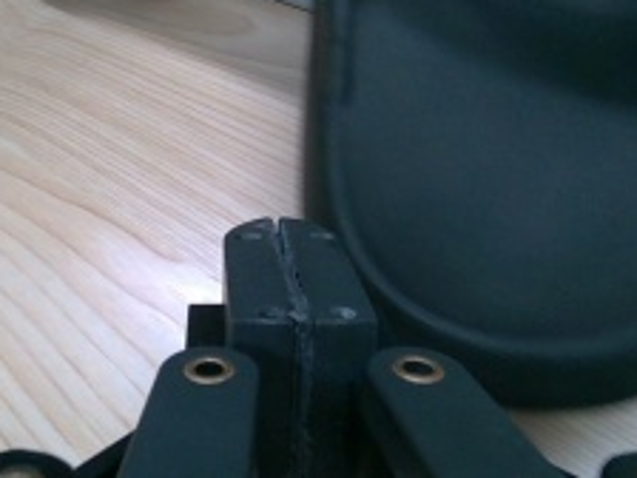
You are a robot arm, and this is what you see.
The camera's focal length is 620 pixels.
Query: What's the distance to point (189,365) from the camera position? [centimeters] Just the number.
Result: 7.2
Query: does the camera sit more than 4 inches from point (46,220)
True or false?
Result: True.
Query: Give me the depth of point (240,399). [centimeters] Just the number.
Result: 6.6
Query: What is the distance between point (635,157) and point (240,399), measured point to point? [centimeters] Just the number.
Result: 13.3
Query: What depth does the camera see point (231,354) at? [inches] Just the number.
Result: 2.9
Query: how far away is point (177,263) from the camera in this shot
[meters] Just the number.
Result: 0.181
